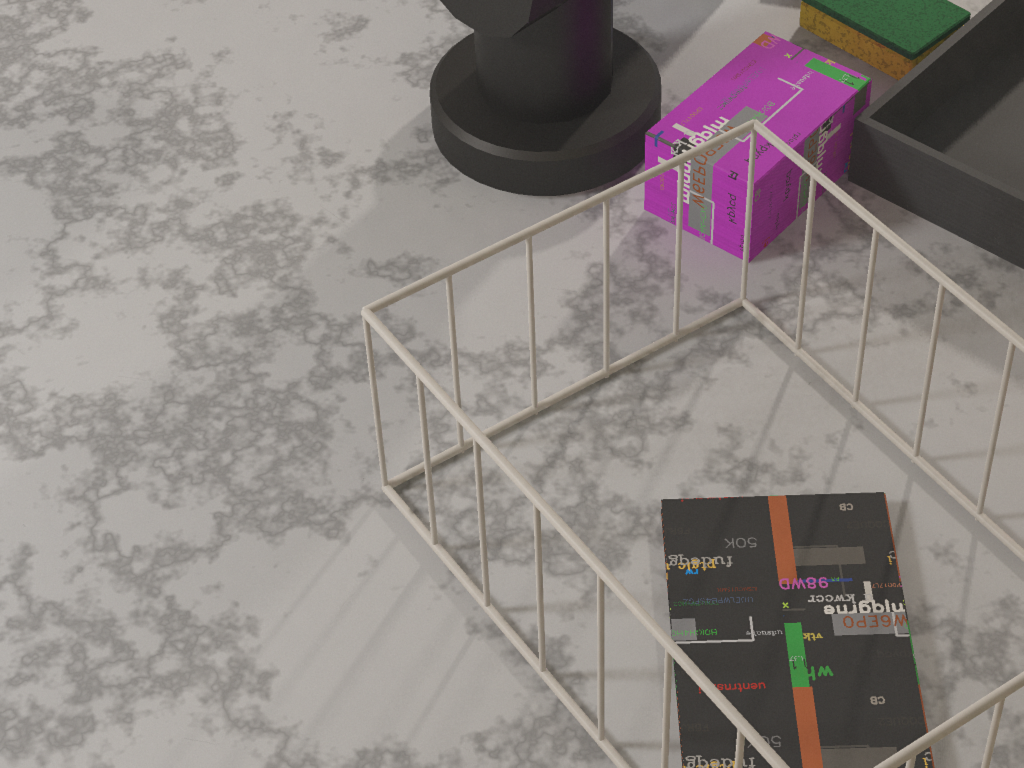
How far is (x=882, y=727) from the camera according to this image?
1.007 m

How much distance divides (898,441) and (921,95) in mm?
267

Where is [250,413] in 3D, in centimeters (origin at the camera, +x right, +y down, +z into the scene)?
(-14.4, 1.6, 117.3)

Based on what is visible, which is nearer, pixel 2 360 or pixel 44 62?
pixel 2 360

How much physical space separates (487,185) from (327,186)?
0.324ft

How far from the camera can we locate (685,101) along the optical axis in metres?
1.251

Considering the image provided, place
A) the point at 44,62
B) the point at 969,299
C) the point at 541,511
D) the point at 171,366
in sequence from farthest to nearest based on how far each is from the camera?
1. the point at 44,62
2. the point at 171,366
3. the point at 969,299
4. the point at 541,511

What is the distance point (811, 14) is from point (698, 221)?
21.2 centimetres

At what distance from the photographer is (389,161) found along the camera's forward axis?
4.318 feet

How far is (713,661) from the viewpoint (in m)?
1.037

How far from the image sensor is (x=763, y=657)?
1.037 m

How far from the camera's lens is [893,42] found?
1.338m

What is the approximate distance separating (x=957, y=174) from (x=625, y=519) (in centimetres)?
29.7

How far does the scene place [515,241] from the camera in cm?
106.4

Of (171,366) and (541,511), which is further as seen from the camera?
(171,366)

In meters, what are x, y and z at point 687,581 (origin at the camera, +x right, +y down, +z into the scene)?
(0.088, 0.100, 1.071)

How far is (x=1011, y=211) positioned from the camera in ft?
3.975

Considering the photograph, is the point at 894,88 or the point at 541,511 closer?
the point at 541,511

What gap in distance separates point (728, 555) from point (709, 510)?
3.1 centimetres

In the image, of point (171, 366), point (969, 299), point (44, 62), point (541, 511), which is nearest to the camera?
point (541, 511)

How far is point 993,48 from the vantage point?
1.352m

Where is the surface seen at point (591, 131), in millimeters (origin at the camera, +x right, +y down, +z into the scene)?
(48, -151, 1275)

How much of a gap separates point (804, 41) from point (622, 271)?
0.812 ft
